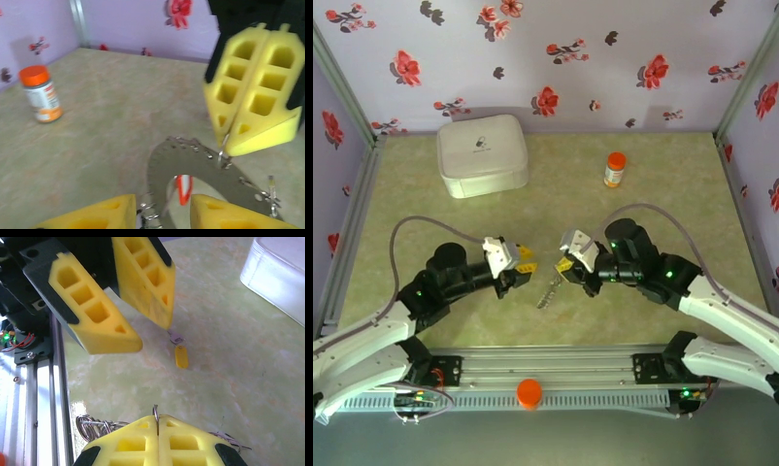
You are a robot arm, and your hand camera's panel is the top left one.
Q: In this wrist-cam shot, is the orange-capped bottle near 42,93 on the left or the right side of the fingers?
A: left
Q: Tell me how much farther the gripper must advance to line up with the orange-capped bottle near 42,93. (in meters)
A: 0.341 m
